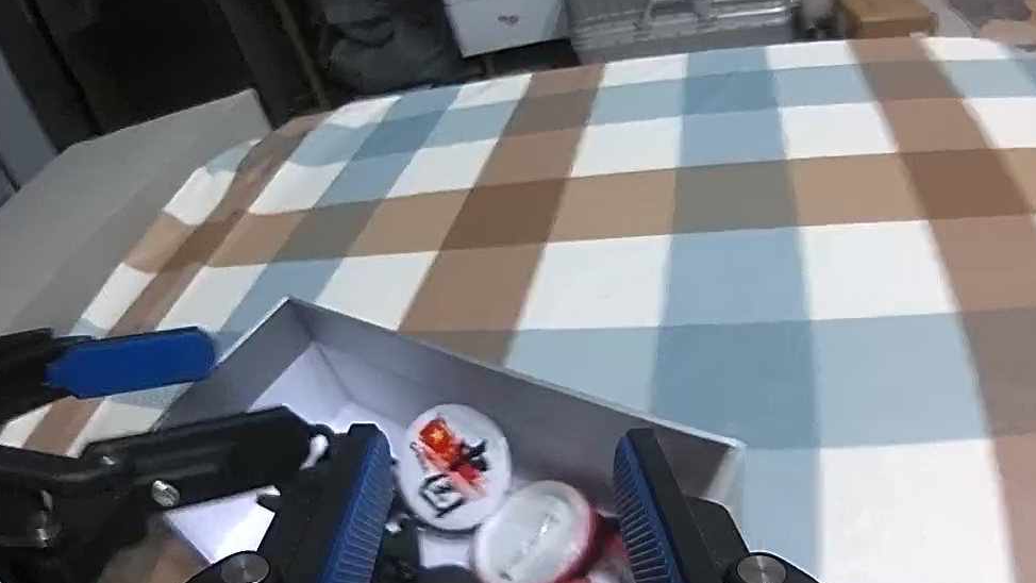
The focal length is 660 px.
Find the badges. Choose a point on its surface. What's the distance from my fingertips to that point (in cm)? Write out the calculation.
Where the fingertips would meet: pixel (508, 455), depth ≈ 12.9 cm
Badges: pixel (461, 467), depth ≈ 20.9 cm
Ahead = object depth - fingertip depth = 20.9 - 12.9 = 8.0 cm
Right of the fingertips ≈ -1.5 cm
Down from the fingertips ≈ 2.7 cm
Distance = √(ahead² + right² + down²) = √(8.0² + (-1.5)² + 2.7²) = 8.6 cm
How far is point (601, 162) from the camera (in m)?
0.388
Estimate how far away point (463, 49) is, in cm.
169.1
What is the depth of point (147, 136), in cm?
63.4
